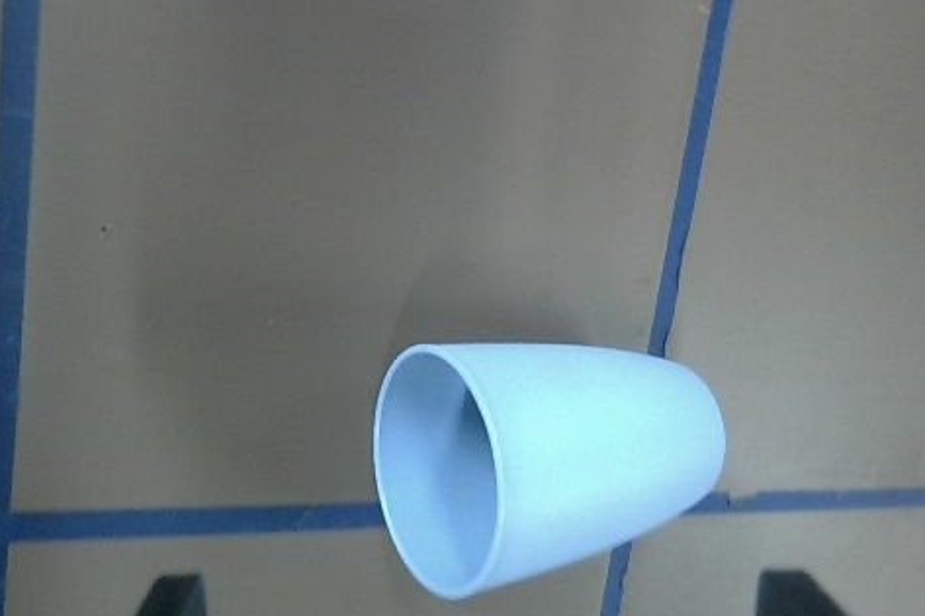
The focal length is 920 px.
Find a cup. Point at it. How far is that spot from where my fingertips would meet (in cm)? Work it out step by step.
Where the fingertips would meet: at (478, 594), depth: about 15.9 cm
Cup: at (528, 454), depth: about 26.1 cm
Ahead = object depth - fingertip depth = 26.1 - 15.9 = 10.2 cm
Right of the fingertips: about 2.2 cm
Down from the fingertips: about -1.5 cm
Total distance = sqrt(ahead^2 + right^2 + down^2) = sqrt(10.2^2 + 2.2^2 + (-1.5)^2) = 10.5 cm
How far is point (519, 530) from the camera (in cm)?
25.9
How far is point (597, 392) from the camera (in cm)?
28.8
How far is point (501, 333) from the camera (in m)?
0.335
